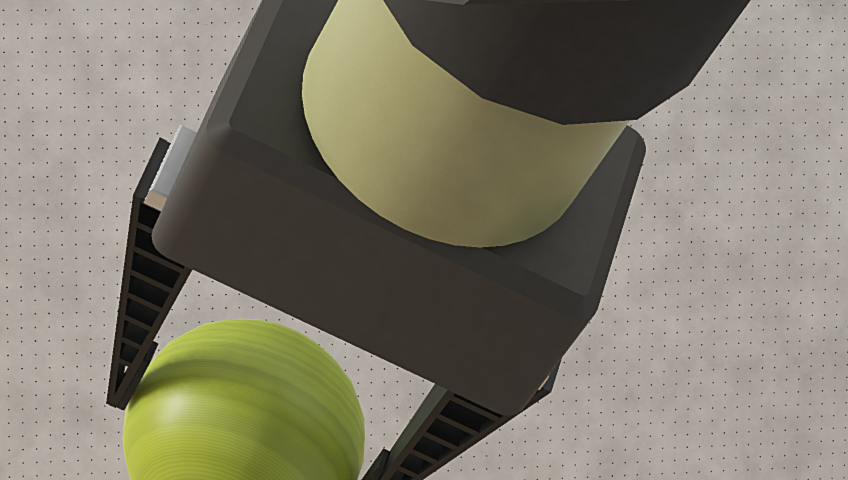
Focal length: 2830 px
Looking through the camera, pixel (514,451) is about 2.85 m away.
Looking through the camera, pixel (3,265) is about 2.70 m away.
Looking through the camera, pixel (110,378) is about 0.69 m away.
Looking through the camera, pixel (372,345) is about 0.61 m away.
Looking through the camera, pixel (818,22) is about 2.86 m away.
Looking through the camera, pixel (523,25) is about 0.52 m away.
